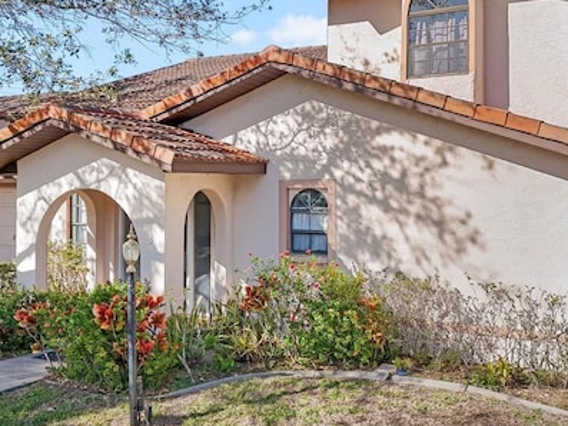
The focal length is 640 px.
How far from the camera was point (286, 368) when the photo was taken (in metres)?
8.77

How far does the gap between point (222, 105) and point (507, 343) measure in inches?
235

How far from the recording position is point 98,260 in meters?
13.2

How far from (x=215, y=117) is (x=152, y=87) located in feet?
29.1

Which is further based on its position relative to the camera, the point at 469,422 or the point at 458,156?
the point at 458,156

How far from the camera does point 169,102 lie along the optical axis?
10954 millimetres

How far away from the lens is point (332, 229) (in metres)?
10.1

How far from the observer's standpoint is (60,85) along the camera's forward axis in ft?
32.9

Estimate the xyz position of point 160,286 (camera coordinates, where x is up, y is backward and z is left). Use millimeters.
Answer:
(-1059, -9258, 1778)

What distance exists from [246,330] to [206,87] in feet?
13.3

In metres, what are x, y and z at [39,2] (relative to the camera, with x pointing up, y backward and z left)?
(3.64, -10.82, 4.22)

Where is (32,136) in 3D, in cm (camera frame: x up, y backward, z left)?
(121, -998, 397)

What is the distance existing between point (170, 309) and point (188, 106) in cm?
359

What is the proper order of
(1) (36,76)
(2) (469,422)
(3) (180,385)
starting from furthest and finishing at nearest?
1. (1) (36,76)
2. (3) (180,385)
3. (2) (469,422)

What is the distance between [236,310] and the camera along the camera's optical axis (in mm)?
9471

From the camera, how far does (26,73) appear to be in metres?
9.73

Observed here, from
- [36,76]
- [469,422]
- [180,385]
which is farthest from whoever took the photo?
[36,76]

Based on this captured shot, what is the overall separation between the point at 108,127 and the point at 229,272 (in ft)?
10.6

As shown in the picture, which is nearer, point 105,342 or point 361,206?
point 105,342

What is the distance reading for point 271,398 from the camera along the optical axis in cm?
763

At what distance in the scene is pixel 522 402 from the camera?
756 centimetres

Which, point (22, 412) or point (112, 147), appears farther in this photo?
point (112, 147)

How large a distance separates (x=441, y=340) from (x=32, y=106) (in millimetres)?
7412
